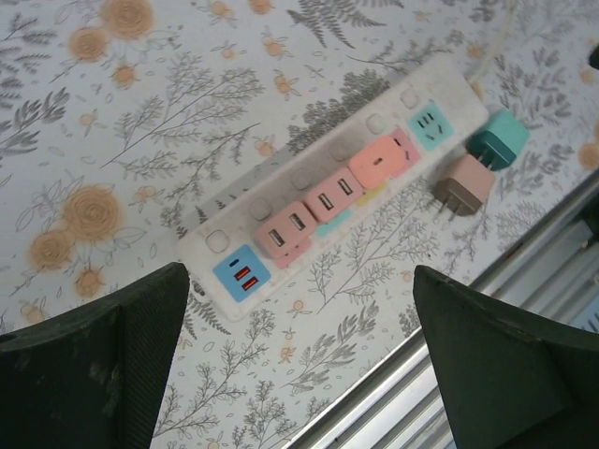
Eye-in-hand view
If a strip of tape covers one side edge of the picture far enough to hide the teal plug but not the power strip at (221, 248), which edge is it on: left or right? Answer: right
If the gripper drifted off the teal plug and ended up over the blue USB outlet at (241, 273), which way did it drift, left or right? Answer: left
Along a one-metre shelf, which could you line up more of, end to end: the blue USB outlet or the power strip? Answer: the blue USB outlet
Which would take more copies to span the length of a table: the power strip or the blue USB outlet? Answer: the blue USB outlet
